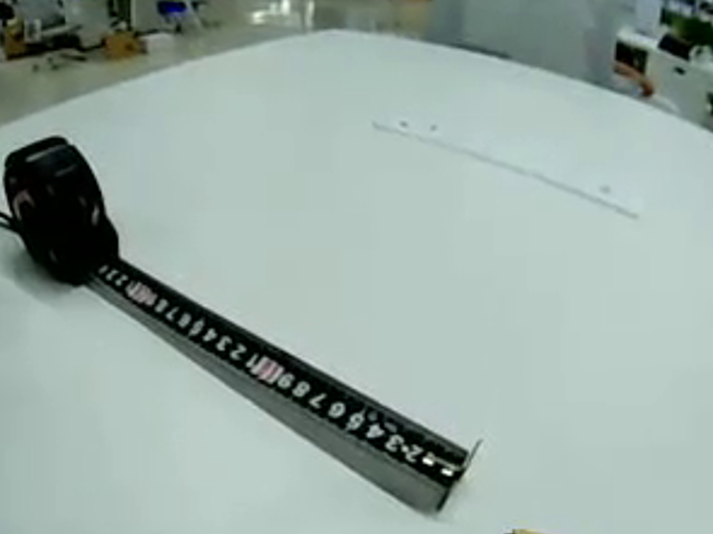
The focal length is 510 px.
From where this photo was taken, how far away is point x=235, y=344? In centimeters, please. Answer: 24.9 centimeters
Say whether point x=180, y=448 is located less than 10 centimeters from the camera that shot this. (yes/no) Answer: no
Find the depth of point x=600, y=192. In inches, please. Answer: 17.6 inches
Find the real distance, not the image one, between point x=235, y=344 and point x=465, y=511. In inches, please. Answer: 5.4 inches
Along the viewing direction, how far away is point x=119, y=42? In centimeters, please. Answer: 381.4 centimeters
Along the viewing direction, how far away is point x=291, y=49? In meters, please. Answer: 0.814 meters
